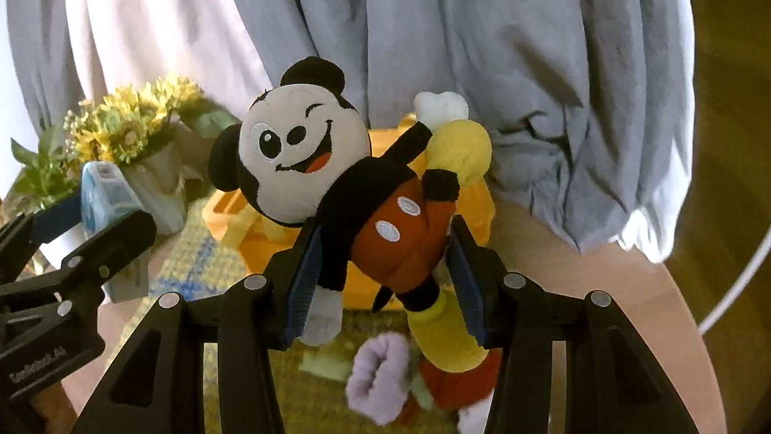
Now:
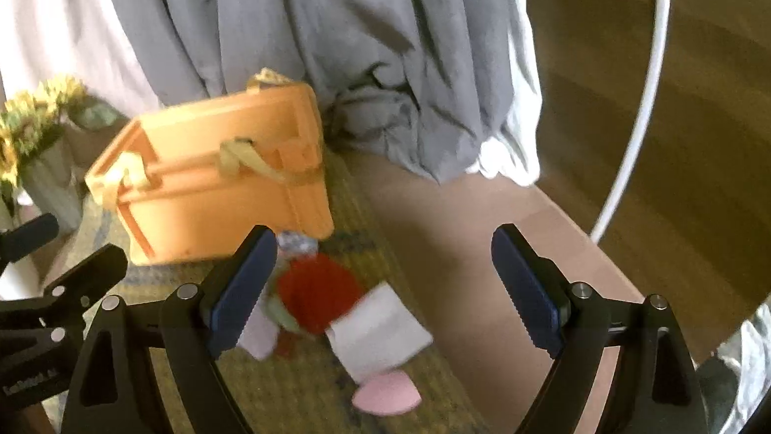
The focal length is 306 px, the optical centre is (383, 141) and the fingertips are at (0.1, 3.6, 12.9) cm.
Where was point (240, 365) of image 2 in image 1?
[356, 426]
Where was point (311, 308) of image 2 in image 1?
[452, 389]
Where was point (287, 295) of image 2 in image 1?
[432, 376]
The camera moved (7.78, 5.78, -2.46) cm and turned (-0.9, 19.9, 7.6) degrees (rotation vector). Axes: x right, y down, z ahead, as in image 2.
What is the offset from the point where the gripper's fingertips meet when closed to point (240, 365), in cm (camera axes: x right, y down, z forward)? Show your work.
Same point in image 1: (356, 426)
Lens distortion: too large to triangulate
Depth: about 20.3 cm
Right of the camera: about -13.3 cm
Down from the camera: about 20.8 cm
Offset = (right, down, depth) - fingertips = (-13.3, 20.8, 20.3) - (0.1, 3.6, 12.9) = (-13.4, 17.2, 7.4) cm
Between the fingers? no
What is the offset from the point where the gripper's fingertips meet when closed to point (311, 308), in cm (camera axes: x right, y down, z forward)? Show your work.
Same point in image 1: (452, 389)
Lens distortion: too large to triangulate
Depth: about 22.3 cm
Right of the camera: about -6.1 cm
Down from the camera: about 14.0 cm
Offset = (right, down, depth) - fingertips = (-6.1, 14.0, 22.3) - (0.1, 3.6, 12.9) = (-6.2, 10.4, 9.4) cm
Between the fingers? no
